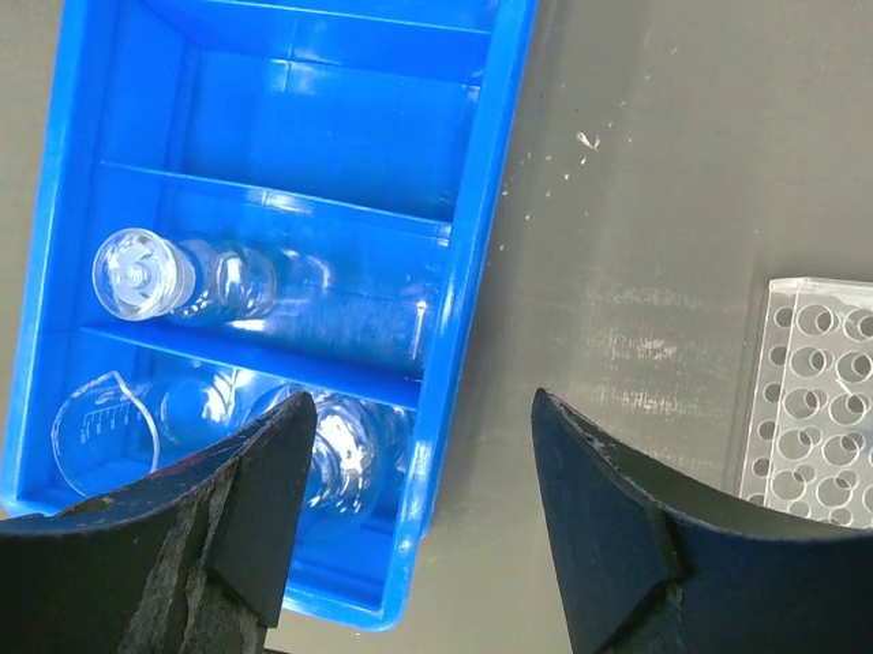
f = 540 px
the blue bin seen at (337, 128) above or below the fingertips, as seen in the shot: Above.
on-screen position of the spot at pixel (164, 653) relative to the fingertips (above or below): Below.
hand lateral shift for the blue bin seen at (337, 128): 5.1 centimeters to the left.
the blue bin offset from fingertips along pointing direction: 19.7 centimeters.
